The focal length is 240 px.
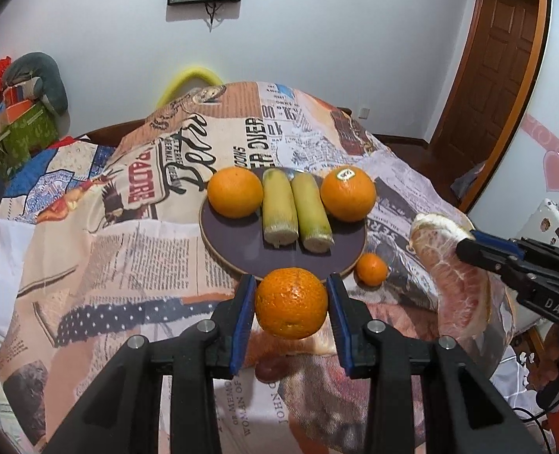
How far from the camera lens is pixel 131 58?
918mm

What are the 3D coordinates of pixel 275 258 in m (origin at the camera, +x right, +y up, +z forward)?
(-0.004, -0.033, 0.246)

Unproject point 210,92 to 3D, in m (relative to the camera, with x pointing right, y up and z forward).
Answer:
(-0.188, 0.356, 0.553)

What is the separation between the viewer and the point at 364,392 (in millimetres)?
150

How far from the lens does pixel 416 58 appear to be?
1352mm

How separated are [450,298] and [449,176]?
2171 millimetres

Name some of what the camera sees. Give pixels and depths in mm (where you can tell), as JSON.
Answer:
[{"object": "small tangerine", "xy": [371, 269], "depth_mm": 221}, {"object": "printed newspaper-pattern cloth", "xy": [136, 249], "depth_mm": 221}, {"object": "wooden door", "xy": [499, 58]}, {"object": "pomelo wedge", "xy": [454, 277], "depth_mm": 152}, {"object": "round dark plate", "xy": [331, 251], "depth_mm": 261}]

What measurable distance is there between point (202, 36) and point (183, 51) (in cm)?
13.3

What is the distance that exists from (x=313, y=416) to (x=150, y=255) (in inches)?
8.34

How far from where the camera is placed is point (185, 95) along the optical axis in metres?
0.618

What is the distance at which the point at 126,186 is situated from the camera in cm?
29.2

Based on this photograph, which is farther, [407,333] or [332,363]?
[407,333]

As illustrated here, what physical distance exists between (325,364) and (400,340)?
4.94 inches

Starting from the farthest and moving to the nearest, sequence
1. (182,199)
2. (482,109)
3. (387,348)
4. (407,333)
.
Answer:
1. (482,109)
2. (182,199)
3. (407,333)
4. (387,348)

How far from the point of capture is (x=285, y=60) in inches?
48.66

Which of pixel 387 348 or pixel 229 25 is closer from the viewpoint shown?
pixel 387 348

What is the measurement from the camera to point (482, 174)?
973 mm

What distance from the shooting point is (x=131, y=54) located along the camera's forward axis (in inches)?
35.47
